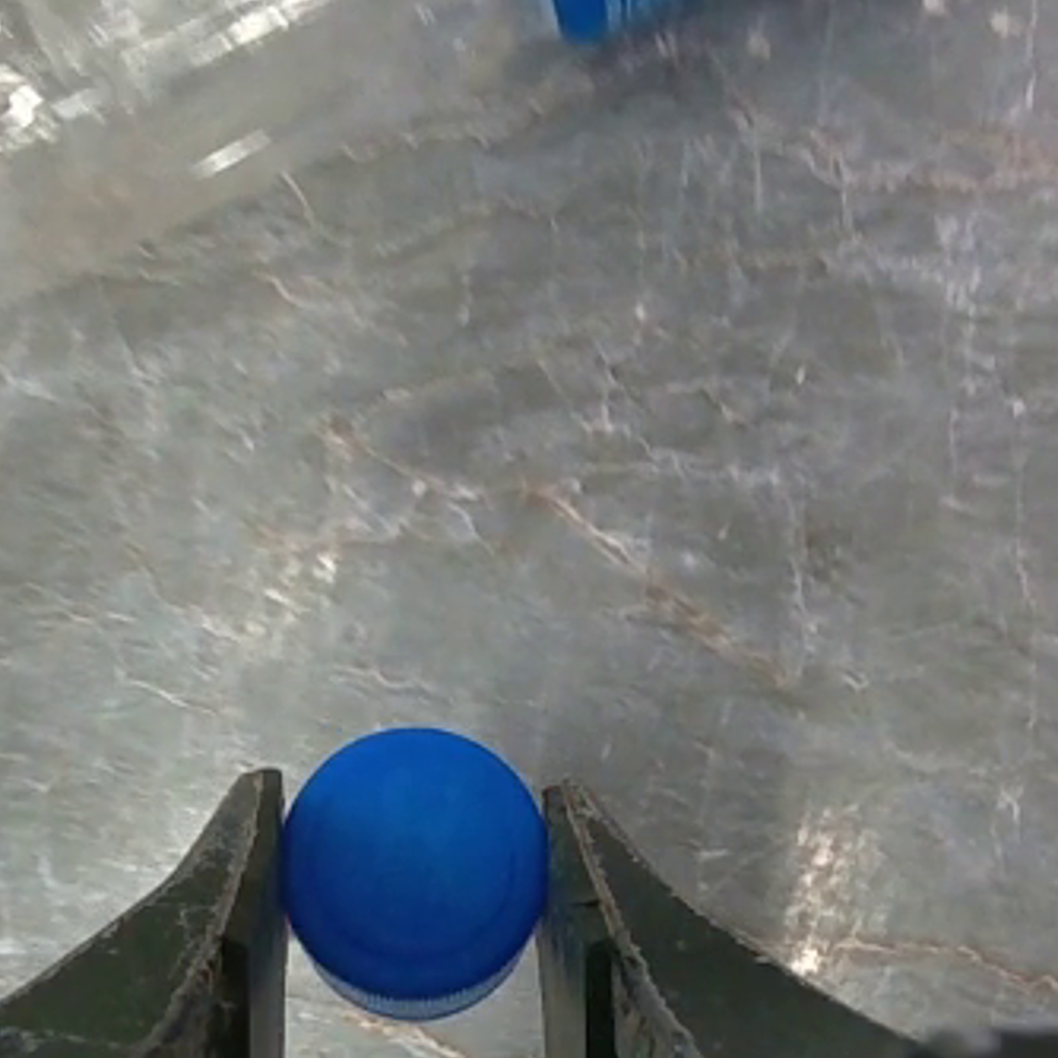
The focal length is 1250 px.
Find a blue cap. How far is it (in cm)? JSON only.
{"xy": [413, 834], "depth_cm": 13.1}
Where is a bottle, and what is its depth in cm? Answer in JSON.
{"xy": [68, 71], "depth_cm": 17.0}
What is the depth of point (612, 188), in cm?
19.2
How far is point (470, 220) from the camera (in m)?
0.20
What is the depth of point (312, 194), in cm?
20.2
